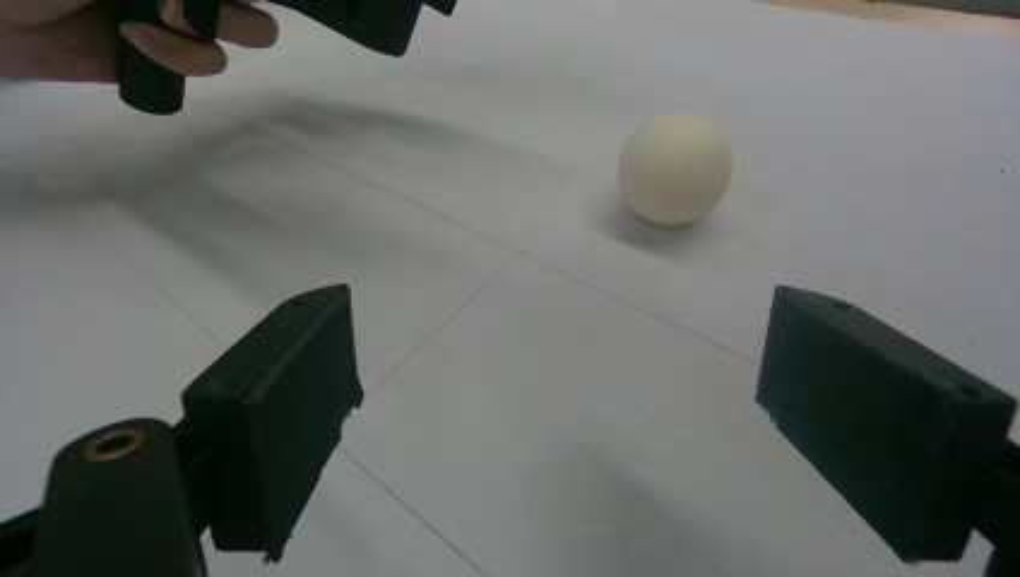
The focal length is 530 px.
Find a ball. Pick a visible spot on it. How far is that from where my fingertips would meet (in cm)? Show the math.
Where the fingertips would meet: at (550, 318), depth ~ 11.2 cm
Ball: at (674, 169), depth ~ 17.5 cm
Forward = object depth - fingertip depth = 17.5 - 11.2 = 6.3 cm
Right of the fingertips ~ 4.7 cm
Down from the fingertips ~ -4.6 cm
Straight-line distance = sqrt(forward**2 + right**2 + down**2) = sqrt(6.3**2 + 4.7**2 + (-4.6)**2) = 9.1 cm
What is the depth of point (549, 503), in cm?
13.0
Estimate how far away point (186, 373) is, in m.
0.17
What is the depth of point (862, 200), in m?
0.20
